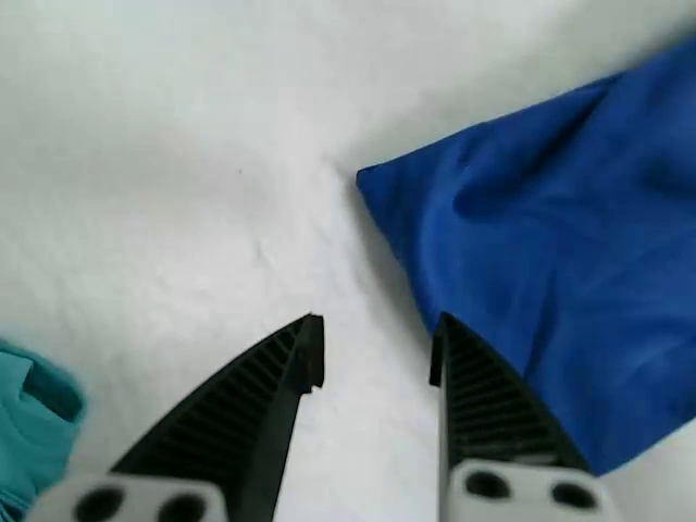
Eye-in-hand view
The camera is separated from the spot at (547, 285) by 7.4 in.
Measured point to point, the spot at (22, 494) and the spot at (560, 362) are 8.9 in apart.
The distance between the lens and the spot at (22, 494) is 8.0 in.
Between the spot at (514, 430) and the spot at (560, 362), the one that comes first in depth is the spot at (514, 430).
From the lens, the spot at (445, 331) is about 4.8 in away.
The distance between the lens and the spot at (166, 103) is 6.4 in.
